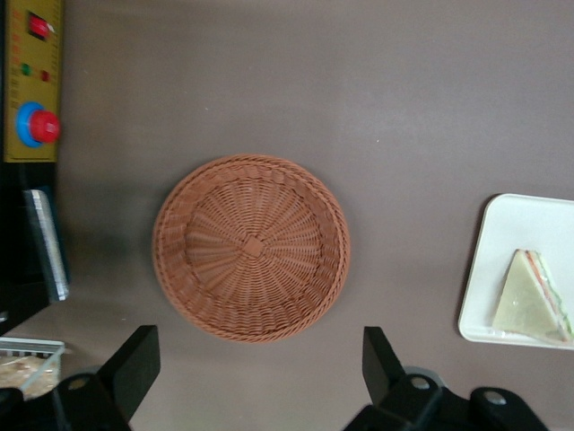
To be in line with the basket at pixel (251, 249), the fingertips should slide 1.8 in to the left.
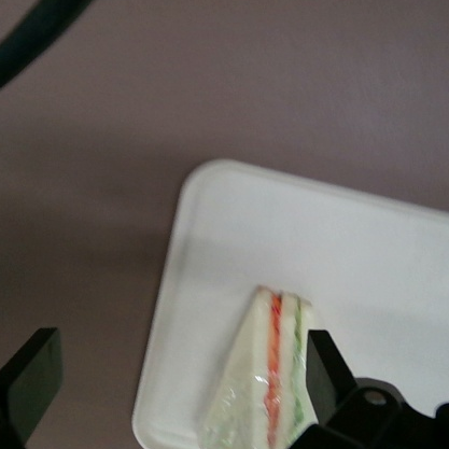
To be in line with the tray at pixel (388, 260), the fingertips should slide 5.7 in to the right.
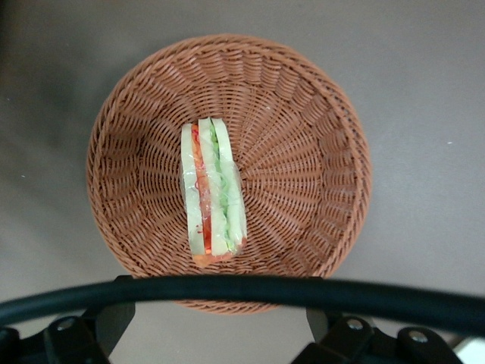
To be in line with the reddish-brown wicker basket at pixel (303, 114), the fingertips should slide 3.0 in to the right.
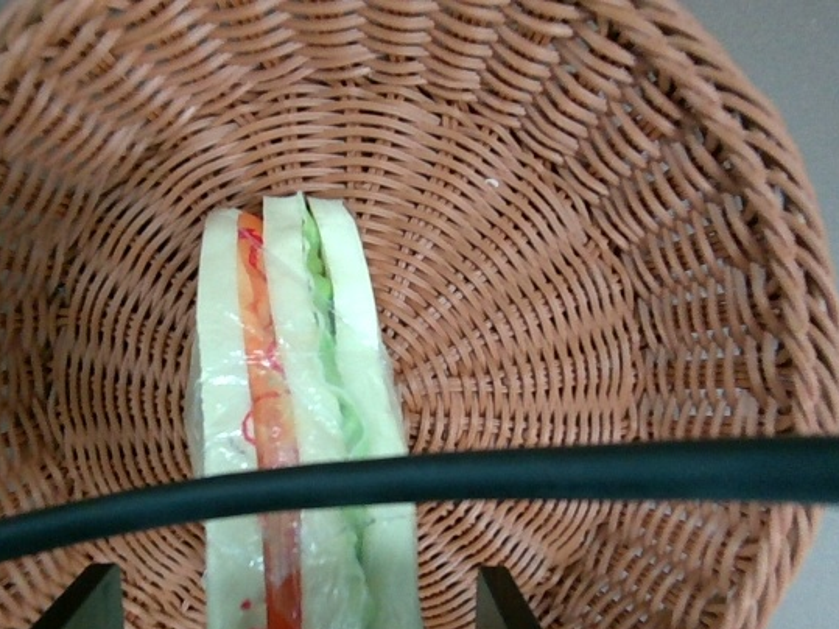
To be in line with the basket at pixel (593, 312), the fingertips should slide 3.9 in to the right.
